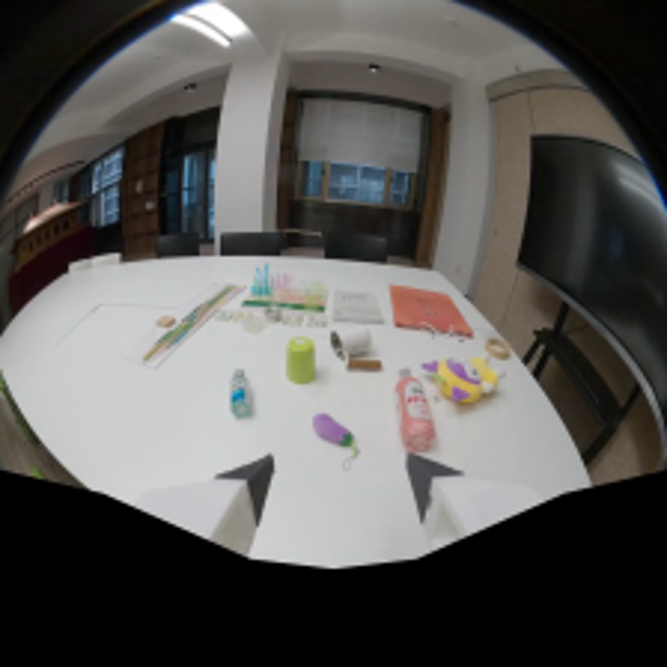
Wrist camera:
Question: In terms of depth, which comes first from the camera: the white tabletop seen at (120, 403) or the point at (215, 132)?
Answer: Looks like the white tabletop seen at (120, 403).

Question: Give a pixel on the pink bottle, and its distance along the optical axis in cm.
Answer: (412, 412), 45.2 cm

Question: At which pixel can you see a plush toy, and how far away, in cm?
Answer: (463, 379), 52.3 cm

